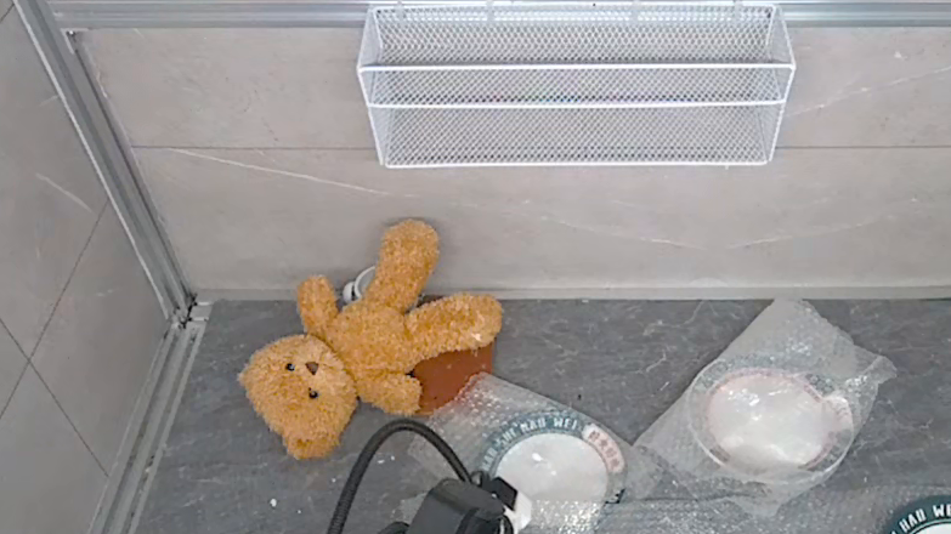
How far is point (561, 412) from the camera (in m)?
1.075
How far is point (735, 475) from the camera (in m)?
1.028
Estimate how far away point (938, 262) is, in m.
1.235
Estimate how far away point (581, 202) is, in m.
1.153
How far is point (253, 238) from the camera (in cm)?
119.3
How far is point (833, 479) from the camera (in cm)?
102.8
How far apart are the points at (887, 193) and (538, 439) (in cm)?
55.1
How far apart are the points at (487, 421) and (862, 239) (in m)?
0.569
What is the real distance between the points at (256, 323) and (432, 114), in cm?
41.1
